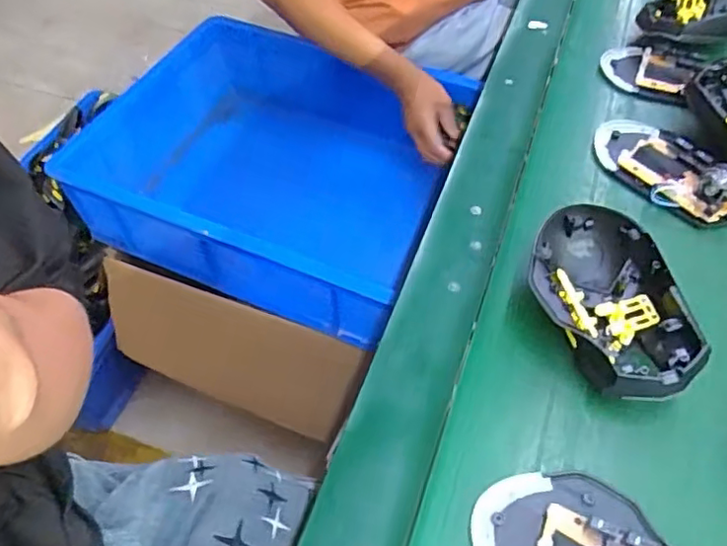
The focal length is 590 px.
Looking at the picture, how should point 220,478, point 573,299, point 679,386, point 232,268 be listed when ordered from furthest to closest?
1. point 232,268
2. point 220,478
3. point 573,299
4. point 679,386

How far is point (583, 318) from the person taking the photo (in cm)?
34.1

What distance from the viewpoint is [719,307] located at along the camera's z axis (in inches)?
14.68

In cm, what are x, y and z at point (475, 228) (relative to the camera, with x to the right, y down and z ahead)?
(7.8, -3.2, 41.4)

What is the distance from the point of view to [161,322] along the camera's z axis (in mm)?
835

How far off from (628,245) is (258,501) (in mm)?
298

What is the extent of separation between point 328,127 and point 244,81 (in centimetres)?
15.7

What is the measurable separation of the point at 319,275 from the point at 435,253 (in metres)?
0.261

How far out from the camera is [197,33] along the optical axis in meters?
0.909

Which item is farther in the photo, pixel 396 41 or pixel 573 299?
pixel 396 41

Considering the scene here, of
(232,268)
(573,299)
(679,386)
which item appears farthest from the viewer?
(232,268)

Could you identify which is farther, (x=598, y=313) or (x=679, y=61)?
(x=679, y=61)

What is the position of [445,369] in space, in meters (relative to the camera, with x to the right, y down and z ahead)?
(0.048, 0.057, 0.355)

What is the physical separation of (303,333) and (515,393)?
1.477 feet

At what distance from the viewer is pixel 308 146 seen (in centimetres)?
92.4

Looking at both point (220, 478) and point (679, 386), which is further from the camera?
point (220, 478)

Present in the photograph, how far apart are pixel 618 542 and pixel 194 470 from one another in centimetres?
27.8

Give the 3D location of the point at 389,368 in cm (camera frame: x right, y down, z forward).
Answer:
(1.5, 5.6, 35.6)

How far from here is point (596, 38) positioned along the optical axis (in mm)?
539

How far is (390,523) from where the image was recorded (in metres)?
0.307

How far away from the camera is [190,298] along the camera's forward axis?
2.628 ft

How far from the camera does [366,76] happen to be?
0.816 meters

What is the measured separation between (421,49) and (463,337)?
60.2 cm
